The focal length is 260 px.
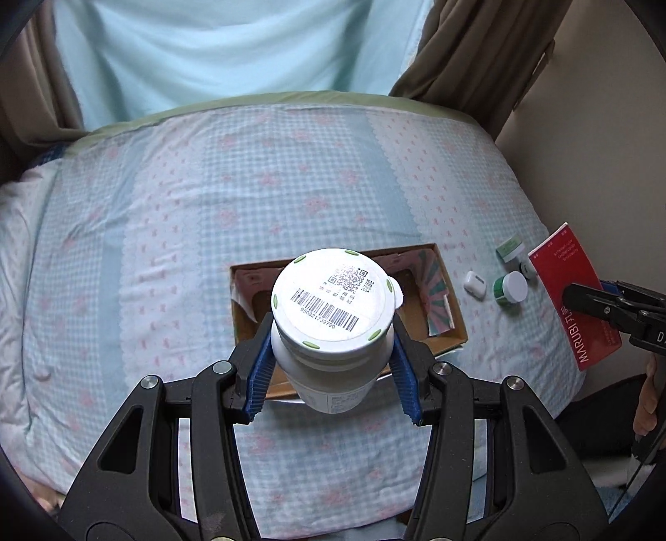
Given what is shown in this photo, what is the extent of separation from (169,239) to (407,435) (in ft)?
1.81

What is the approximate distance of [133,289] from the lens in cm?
35.8

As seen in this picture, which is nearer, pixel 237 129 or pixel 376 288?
pixel 376 288

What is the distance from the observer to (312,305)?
7.2cm

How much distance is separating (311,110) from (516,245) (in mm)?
610

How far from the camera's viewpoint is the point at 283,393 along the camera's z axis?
0.27 meters

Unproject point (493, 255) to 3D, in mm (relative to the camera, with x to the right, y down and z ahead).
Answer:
(382, 1, 525)

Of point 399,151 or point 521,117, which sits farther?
point 521,117

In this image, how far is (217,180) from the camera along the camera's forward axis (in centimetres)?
47.8

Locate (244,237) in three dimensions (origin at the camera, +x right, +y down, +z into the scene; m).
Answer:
(-0.159, -0.030, 0.438)

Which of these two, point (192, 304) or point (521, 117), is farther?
point (521, 117)

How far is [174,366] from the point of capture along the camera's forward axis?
326mm

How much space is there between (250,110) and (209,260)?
1.372 ft

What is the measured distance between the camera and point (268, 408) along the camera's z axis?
0.33 meters

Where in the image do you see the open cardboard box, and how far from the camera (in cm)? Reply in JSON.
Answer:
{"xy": [451, 328], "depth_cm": 36.1}

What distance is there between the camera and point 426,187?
1.849ft

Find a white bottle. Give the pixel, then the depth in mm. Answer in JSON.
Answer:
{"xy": [333, 300], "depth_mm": 73}

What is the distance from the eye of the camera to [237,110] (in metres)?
0.56

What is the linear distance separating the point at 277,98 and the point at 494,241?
695 millimetres
